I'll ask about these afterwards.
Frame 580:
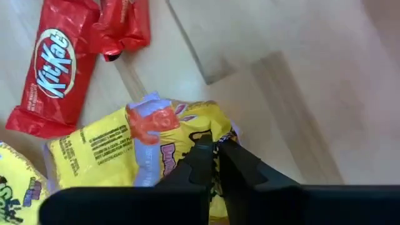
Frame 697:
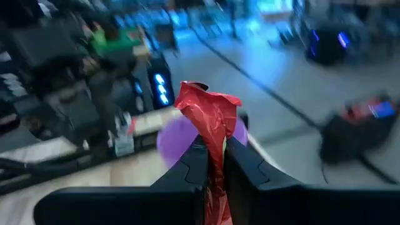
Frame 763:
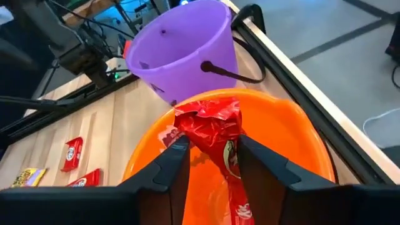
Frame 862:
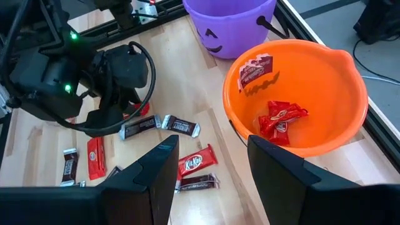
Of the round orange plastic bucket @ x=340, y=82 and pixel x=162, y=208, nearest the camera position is pixel x=162, y=208.
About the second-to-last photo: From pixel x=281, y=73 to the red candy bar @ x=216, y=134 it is 27.8 centimetres.
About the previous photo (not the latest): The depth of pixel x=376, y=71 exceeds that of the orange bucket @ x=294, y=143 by 102.8 centimetres.
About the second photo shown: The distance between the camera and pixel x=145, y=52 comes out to 146.7 centimetres.
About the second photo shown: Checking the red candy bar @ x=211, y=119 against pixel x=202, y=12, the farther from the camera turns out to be pixel x=202, y=12.
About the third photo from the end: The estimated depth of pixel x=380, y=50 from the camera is 267.0 centimetres.
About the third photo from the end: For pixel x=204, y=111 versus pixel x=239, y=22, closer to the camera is pixel x=204, y=111.
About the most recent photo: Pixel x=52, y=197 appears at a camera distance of 3.3 centimetres.
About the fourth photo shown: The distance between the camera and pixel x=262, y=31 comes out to 38.3 centimetres.
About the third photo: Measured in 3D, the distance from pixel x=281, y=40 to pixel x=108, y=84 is 155.0 centimetres.
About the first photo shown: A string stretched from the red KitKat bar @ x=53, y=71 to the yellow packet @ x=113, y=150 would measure 5.3 centimetres.
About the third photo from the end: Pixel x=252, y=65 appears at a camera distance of 319.5 centimetres.
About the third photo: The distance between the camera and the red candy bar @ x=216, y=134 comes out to 10.4 centimetres.
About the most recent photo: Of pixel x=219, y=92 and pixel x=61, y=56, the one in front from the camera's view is pixel x=61, y=56.
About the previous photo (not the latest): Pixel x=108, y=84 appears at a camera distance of 53.4 centimetres.
